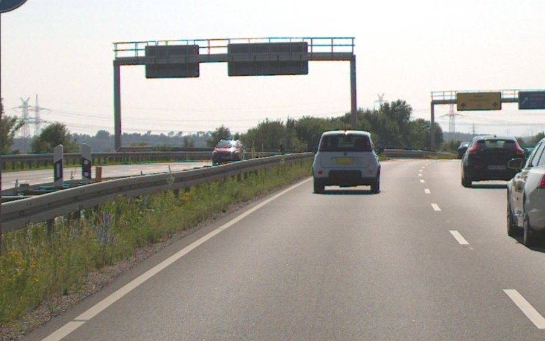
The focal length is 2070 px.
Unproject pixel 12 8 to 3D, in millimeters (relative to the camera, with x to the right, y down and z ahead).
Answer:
(-2503, -1556, 20069)

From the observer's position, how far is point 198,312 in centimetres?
1664

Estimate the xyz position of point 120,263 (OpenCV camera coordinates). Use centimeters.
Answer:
(-167, 101, 2281)

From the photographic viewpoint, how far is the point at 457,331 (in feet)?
50.3

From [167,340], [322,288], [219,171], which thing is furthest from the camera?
[219,171]

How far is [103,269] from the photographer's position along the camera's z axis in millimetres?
21510

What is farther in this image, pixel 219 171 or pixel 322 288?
pixel 219 171

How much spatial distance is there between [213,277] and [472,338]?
244 inches

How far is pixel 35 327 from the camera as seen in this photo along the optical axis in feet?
51.2

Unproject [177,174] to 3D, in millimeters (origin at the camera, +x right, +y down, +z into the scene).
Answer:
(-1540, 65, 33724)

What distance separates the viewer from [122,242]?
23472mm

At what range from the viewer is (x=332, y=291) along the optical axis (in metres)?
19.0

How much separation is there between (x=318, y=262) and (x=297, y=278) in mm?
2403

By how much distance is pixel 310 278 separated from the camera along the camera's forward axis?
67.4ft

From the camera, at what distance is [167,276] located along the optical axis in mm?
20701

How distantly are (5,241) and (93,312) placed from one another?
554cm

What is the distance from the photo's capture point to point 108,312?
16.8 meters

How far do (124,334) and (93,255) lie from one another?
6.68 meters

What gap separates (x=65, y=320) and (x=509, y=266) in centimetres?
744

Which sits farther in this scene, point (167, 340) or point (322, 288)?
point (322, 288)

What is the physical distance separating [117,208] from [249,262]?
4.84 meters

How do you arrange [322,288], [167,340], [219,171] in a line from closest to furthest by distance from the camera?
[167,340] → [322,288] → [219,171]
